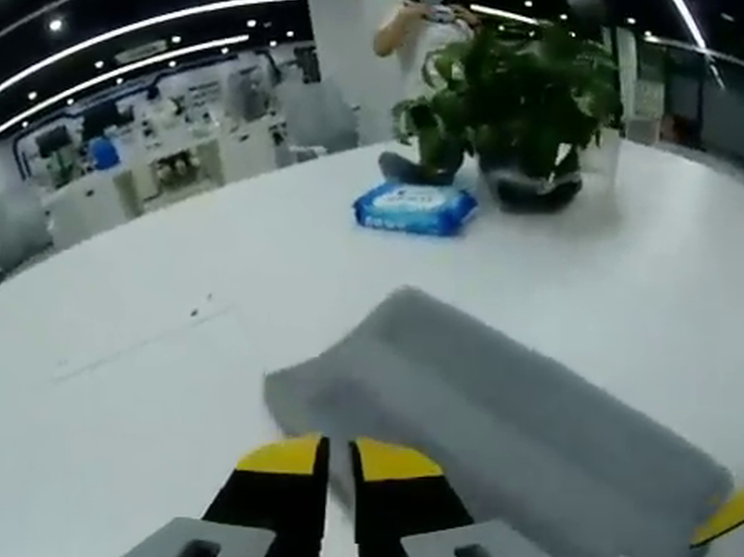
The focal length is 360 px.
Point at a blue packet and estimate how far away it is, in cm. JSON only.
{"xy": [397, 207], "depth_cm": 50.4}
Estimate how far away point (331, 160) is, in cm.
98.5
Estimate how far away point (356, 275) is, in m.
0.429
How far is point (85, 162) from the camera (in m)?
4.244
